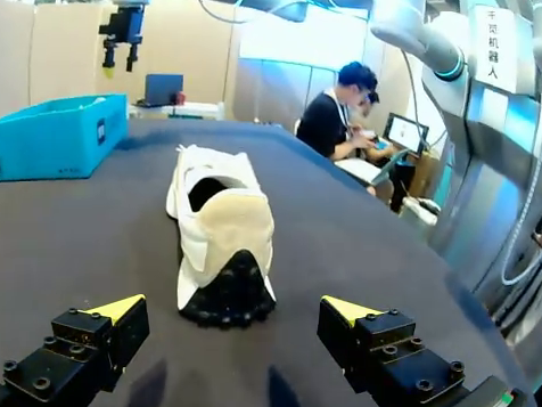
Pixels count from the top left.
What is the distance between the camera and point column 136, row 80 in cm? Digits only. 198.1
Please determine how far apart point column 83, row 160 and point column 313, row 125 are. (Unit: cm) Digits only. 127.5
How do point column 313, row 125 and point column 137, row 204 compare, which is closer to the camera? point column 137, row 204
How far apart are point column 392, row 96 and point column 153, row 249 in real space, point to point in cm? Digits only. 283.1
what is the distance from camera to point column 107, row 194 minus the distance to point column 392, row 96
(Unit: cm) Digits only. -194.2
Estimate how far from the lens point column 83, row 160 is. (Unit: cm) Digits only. 35.2
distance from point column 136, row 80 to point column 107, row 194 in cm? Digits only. 235.1
